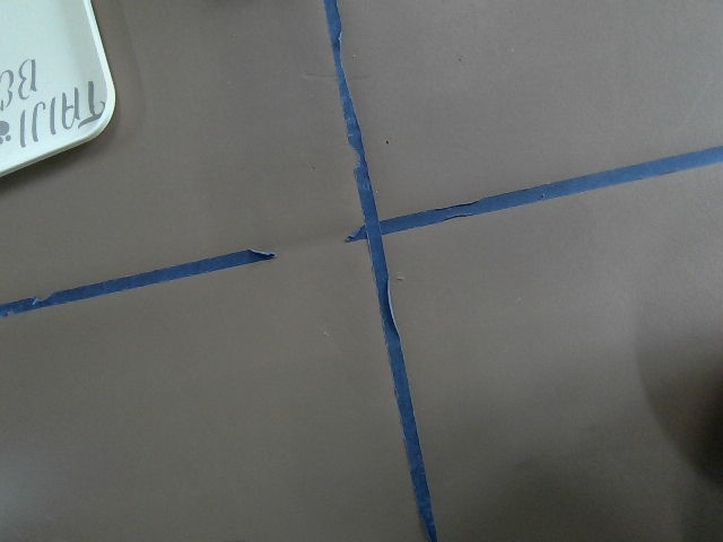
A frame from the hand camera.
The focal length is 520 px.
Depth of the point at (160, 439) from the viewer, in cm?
38.7 cm
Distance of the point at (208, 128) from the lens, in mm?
389 mm
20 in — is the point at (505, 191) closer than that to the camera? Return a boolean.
true
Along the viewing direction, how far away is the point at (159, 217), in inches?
15.5 in
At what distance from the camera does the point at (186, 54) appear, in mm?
394 mm
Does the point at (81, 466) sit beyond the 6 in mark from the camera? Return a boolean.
true
